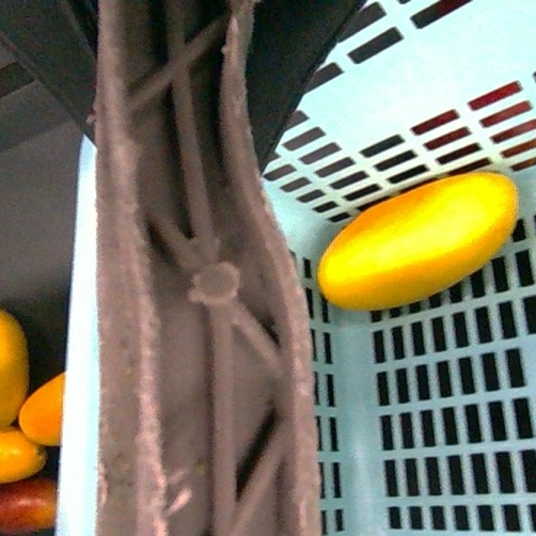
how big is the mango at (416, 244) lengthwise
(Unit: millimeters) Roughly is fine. 114 mm
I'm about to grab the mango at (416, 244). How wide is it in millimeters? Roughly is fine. 58 mm
